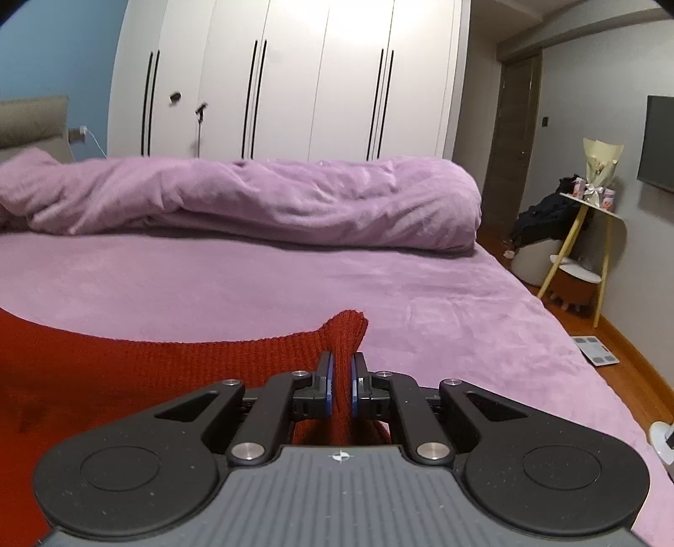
the side table at (587, 205) depth (from camera) (m) = 1.4
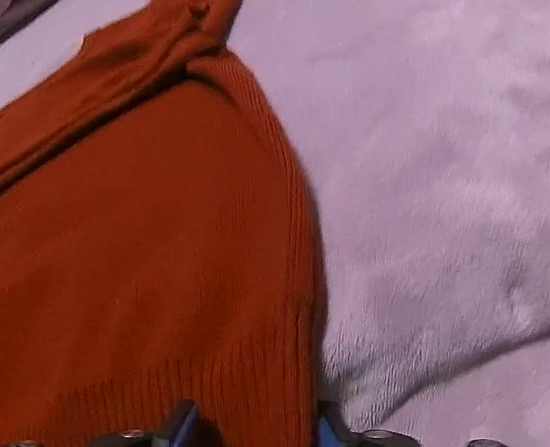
the cardigan at (115, 259) depth (from camera) (m) = 0.2
